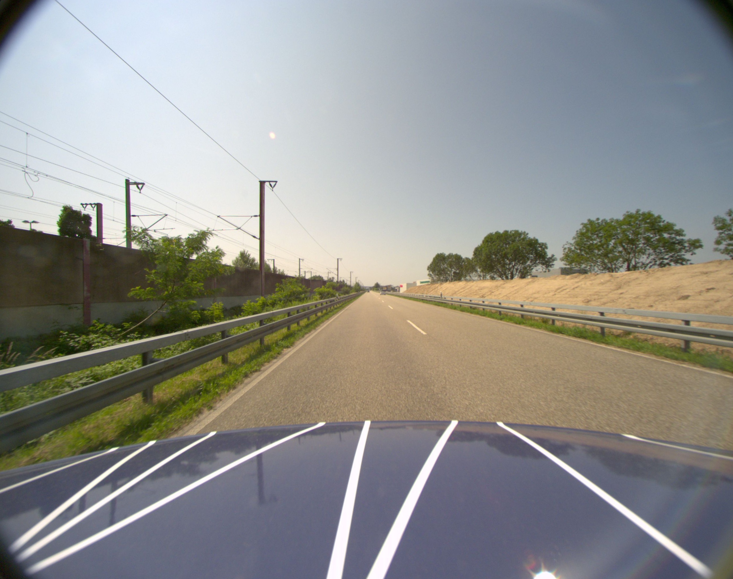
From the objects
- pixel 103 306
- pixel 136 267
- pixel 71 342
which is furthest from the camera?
pixel 136 267

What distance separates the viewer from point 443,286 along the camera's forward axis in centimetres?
4024

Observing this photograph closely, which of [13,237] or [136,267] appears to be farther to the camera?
[136,267]

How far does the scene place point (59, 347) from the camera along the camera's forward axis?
23.0ft

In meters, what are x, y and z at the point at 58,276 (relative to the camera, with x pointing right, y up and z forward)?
(-9.83, 0.51, 8.17)

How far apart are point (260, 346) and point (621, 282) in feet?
51.3

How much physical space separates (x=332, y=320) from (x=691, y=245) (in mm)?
34527

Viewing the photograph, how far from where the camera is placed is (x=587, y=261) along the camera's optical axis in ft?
104

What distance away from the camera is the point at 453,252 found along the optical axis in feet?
218

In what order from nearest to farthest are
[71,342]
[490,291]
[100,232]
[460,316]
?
[71,342]
[460,316]
[490,291]
[100,232]

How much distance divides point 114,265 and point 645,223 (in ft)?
131

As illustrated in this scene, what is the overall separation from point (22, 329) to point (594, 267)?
4131 cm

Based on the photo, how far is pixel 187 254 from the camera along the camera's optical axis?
940cm

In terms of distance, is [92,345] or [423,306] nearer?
[92,345]

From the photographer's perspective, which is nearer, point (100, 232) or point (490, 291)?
point (490, 291)

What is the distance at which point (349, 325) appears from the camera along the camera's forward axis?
39.9ft

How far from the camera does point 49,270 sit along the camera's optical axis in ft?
26.2

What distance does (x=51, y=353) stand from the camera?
270 inches

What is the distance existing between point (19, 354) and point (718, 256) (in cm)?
3424

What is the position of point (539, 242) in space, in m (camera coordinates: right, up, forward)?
(26.21, 7.56, 39.28)

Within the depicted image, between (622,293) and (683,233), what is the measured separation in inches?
1035

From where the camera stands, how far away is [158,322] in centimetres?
1069

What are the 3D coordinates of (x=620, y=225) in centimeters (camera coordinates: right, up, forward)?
(2530, 666, 2578)
